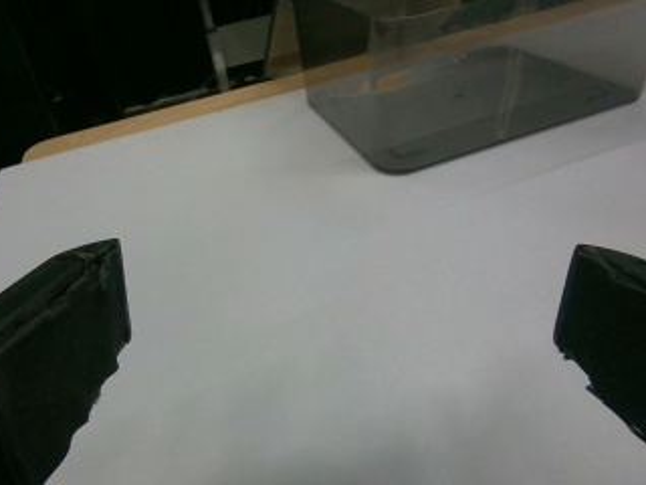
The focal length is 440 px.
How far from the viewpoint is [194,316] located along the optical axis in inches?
8.68

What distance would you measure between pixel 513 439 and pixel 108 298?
151mm

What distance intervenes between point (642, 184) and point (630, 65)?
0.108 m

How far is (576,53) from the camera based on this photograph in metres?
0.291

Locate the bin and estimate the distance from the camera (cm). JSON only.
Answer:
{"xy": [398, 122], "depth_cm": 27.4}

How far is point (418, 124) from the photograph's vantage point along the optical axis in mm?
278

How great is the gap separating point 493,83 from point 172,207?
0.737ft

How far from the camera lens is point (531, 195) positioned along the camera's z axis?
0.269 meters

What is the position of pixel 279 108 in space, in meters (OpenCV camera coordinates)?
(-0.040, -0.123, 0.400)

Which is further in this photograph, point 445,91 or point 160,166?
point 160,166

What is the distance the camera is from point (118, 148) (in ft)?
1.228

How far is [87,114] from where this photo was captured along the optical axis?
4.970ft

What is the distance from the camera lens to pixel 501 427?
16.5 cm

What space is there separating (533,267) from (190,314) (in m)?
0.175

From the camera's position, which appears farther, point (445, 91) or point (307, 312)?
point (445, 91)

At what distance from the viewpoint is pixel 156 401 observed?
0.185 m

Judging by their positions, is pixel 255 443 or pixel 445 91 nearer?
pixel 255 443

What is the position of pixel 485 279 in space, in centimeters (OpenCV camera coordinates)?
(8.0, 1.9, 22.1)
